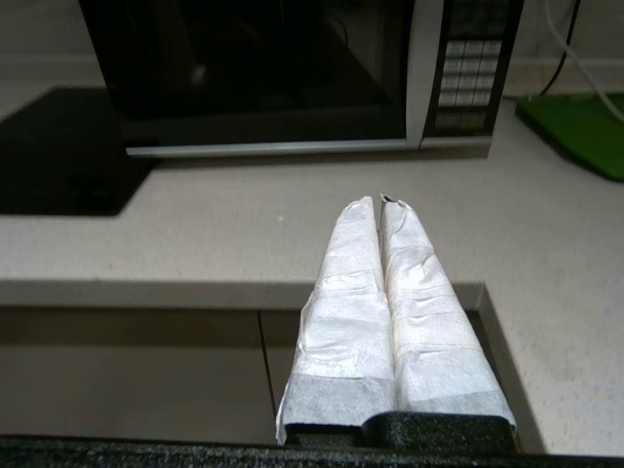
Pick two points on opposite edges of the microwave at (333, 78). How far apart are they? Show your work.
Actual size ~ 48.6 cm
Edge pixels: (104, 78), (504, 78)
Size in the image = 504 - 104 = 400 px
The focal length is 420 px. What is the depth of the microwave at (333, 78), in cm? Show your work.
Depth = focal length * actual size / size in the image = 420 * 48.6 / 400 = 51.0 cm
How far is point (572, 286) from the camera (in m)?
0.399
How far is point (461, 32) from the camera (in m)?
0.478
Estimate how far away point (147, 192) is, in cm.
52.6
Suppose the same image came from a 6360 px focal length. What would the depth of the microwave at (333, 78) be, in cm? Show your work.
Depth = focal length * actual size / size in the image = 6360 * 48.6 / 400 = 772.7 cm
